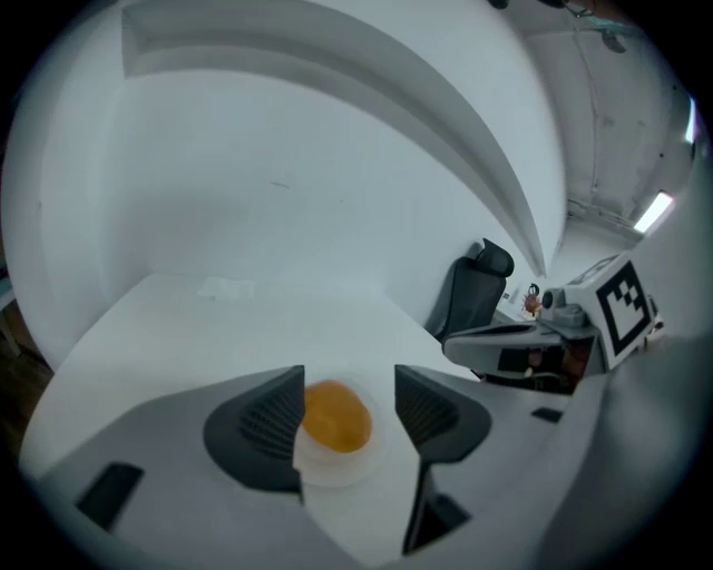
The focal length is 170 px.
Estimate the camera's range to the point at 333,419. [centimeters]
=> 14.4 centimetres
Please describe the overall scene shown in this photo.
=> A wide-angle view shows a gripper with two dark, ridged fingertips above a white table, with a rounded orange object on a pale round base between them. White walls surround the table. On the right, there are a chair, another gripper-like device and ceiling lights.
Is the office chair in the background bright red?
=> No, the chair is black.
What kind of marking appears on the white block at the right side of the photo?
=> A black and white square fiducial marker
What is the distance between the camera and the chair at 474,293 in centimeters?
=> 85.8 centimetres
